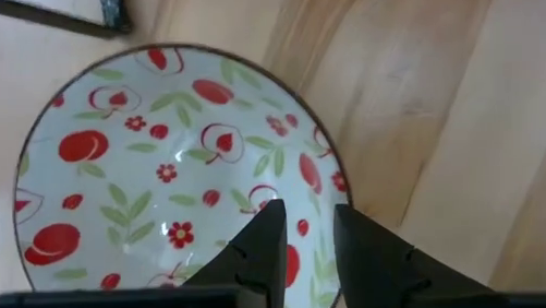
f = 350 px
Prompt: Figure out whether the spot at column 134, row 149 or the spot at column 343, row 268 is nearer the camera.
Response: spot at column 343, row 268

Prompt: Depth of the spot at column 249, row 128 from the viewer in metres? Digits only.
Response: 0.156

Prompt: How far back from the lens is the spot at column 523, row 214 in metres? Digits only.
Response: 0.155

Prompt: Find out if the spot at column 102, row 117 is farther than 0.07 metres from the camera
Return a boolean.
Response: true

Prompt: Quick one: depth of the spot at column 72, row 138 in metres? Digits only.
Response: 0.153

